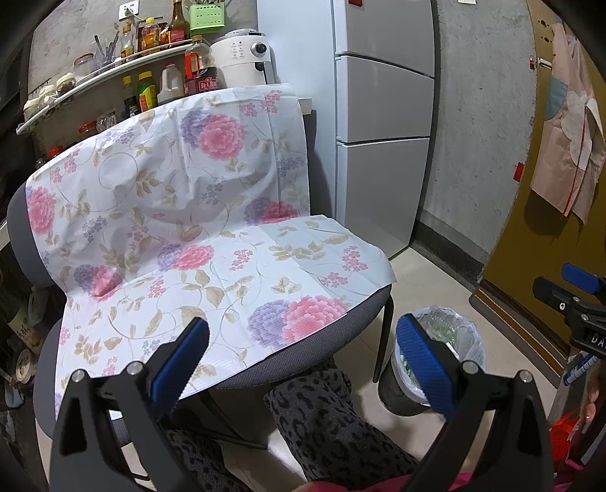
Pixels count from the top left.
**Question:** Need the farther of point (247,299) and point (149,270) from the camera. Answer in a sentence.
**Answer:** Of point (247,299) and point (149,270), the more distant from the viewpoint is point (149,270).

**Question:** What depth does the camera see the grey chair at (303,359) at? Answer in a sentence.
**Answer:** The distance from the camera to the grey chair at (303,359) comes out to 31.3 cm.

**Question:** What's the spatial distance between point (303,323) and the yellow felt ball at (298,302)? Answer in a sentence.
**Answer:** I can't answer that: there isn't a yellow felt ball in the photo.

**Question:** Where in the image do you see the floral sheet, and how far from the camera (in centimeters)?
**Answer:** (181,226), 50.4 cm

